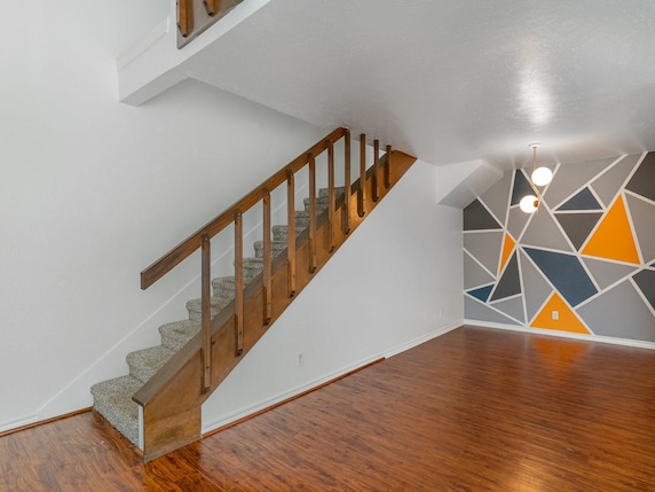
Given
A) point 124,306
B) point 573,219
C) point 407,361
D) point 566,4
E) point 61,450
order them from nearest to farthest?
point 566,4, point 61,450, point 124,306, point 407,361, point 573,219

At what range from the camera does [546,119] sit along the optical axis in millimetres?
3492

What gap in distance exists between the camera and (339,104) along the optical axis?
3281mm

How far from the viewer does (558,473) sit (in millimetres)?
2212

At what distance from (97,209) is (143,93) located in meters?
1.03

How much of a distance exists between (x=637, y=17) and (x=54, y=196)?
158 inches

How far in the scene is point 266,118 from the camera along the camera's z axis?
435 centimetres

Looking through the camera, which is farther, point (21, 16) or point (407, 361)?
point (407, 361)

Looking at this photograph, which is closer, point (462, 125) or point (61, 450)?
point (61, 450)

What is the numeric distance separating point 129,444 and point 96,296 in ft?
4.12

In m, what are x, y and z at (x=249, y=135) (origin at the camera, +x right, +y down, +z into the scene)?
(-0.87, -1.23, 4.20)

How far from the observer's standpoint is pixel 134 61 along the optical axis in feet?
10.0

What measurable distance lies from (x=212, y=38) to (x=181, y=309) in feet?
8.02

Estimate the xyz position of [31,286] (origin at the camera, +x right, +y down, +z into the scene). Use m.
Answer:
(-2.23, 0.30, 2.89)

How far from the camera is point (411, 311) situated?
5107mm

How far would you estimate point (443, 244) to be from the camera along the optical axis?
19.3ft

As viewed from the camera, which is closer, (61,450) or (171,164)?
(61,450)

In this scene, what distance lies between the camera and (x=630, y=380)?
371 centimetres

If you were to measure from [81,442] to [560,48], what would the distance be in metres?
4.07

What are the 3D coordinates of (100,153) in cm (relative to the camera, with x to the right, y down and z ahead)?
(-189, -77, 317)

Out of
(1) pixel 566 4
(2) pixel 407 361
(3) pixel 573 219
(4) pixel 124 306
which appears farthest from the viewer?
(3) pixel 573 219

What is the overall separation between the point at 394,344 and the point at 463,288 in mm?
2342

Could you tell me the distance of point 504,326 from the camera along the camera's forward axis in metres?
6.03
